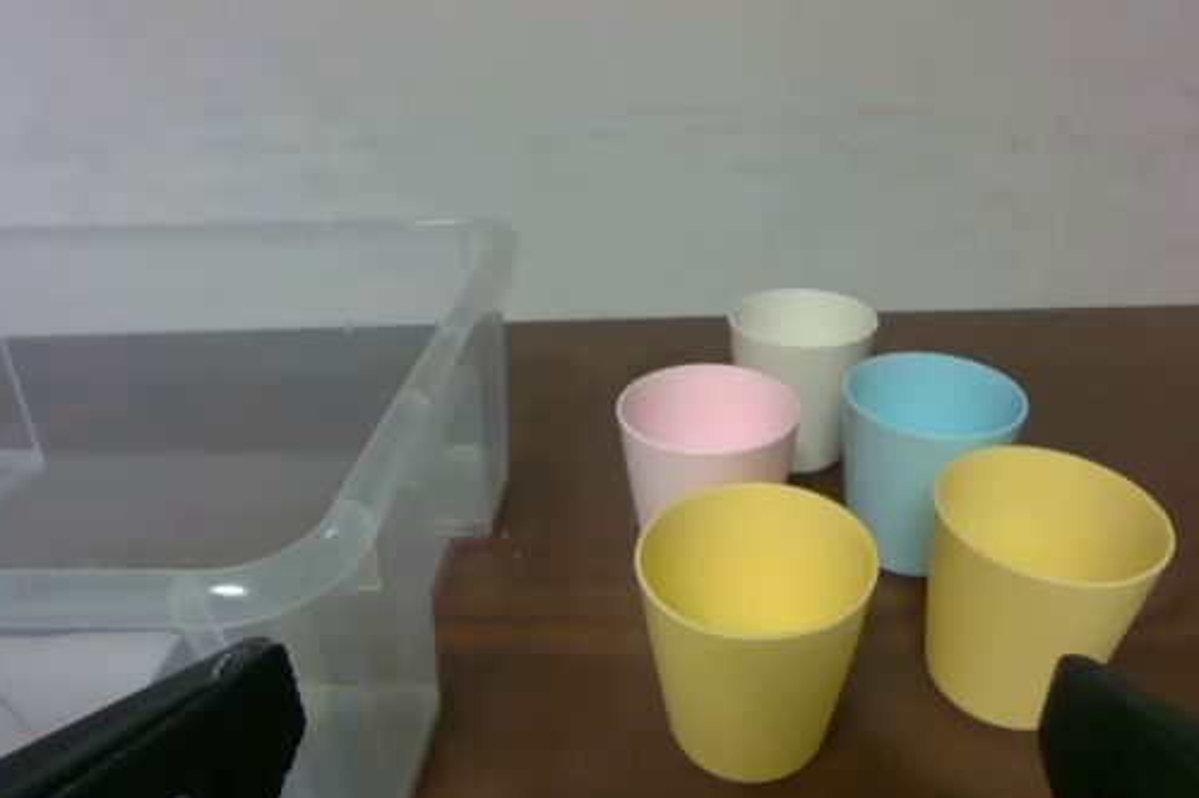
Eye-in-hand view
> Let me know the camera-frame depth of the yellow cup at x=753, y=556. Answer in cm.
Approx. 28.3 cm
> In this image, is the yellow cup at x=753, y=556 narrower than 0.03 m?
Nope
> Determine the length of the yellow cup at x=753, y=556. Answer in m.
Approx. 0.100 m
